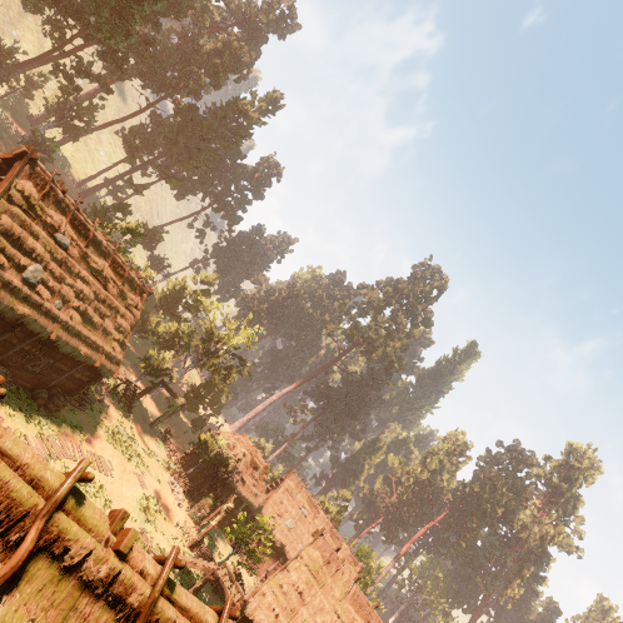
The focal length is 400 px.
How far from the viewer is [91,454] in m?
25.6

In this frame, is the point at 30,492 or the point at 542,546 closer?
the point at 30,492

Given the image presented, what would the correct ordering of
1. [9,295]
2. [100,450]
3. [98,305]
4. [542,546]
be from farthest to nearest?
[542,546] > [100,450] > [98,305] > [9,295]

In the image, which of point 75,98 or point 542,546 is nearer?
point 75,98

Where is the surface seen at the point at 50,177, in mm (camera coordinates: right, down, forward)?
(-12386, -6521, 19598)

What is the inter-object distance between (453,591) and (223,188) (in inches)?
3471

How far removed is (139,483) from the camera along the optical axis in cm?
2898

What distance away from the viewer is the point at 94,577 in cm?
619

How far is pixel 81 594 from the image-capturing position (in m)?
6.13

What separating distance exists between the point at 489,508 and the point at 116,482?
67.4 meters

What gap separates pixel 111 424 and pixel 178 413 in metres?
24.5

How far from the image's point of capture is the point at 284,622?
870 inches

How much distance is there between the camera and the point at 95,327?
24.5 meters

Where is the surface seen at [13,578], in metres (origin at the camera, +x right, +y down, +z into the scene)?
(-3.73, 3.32, 5.57)

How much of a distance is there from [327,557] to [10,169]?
2732cm

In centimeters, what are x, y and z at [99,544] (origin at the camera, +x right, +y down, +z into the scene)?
(-308, 338, 636)

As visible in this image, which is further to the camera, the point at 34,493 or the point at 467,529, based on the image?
the point at 467,529

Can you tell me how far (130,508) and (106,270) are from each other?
14356 mm

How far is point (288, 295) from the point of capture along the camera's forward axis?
78815mm

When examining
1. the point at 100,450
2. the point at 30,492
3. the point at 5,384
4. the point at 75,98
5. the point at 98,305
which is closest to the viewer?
the point at 30,492

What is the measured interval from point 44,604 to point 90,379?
75.1ft

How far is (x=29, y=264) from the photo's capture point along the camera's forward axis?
19237 mm

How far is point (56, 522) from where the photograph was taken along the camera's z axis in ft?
19.4
